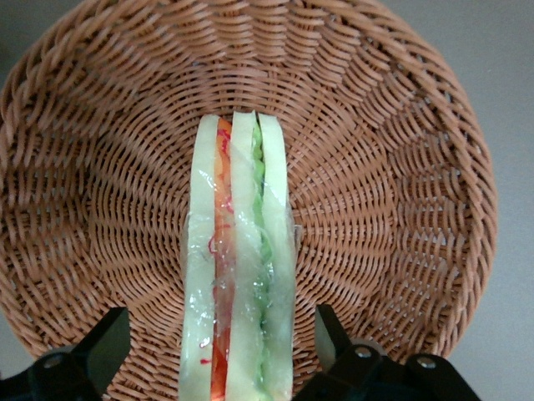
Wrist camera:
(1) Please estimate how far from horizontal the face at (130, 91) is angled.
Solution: 49 degrees
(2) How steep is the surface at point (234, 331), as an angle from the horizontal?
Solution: 39 degrees
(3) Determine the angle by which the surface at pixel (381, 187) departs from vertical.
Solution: 81 degrees
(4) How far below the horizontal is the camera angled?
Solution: 78 degrees
